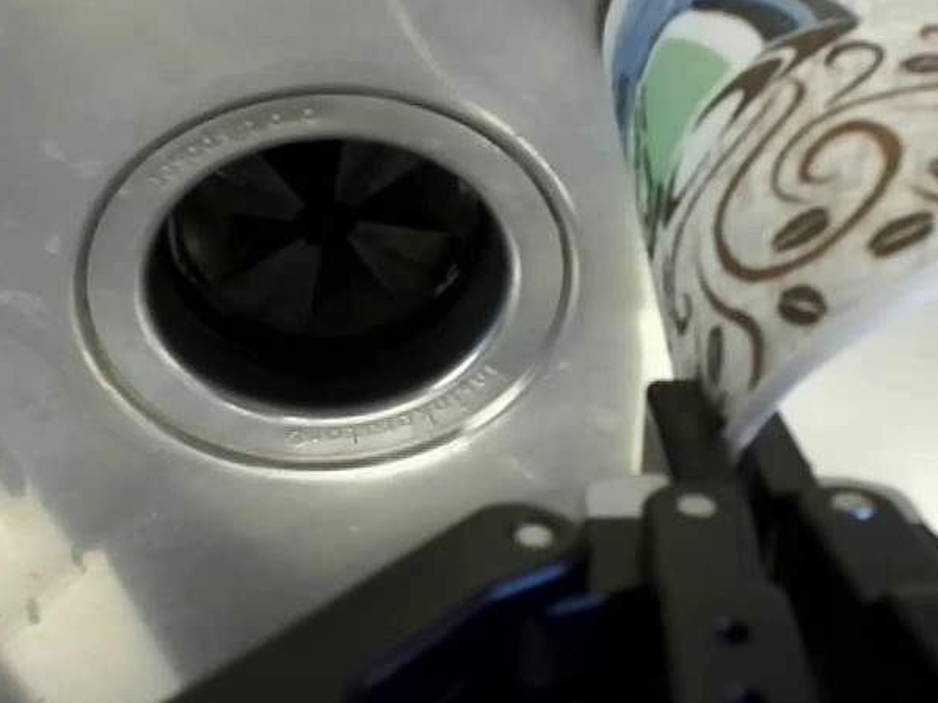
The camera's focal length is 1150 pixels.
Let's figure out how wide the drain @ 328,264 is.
roughly 5 inches
